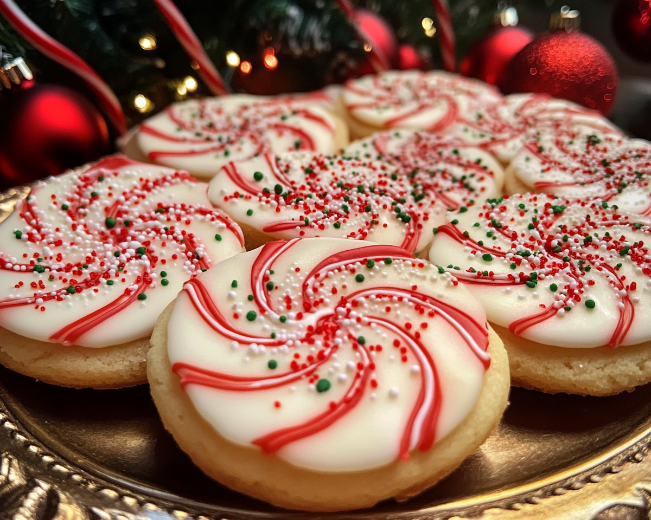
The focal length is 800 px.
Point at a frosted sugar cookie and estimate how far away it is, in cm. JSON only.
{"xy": [327, 374], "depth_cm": 15.1}
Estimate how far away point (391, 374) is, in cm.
15.2
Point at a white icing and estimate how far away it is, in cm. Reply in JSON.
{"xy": [339, 366], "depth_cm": 15.2}
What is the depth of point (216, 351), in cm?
15.4
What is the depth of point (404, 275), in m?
0.169
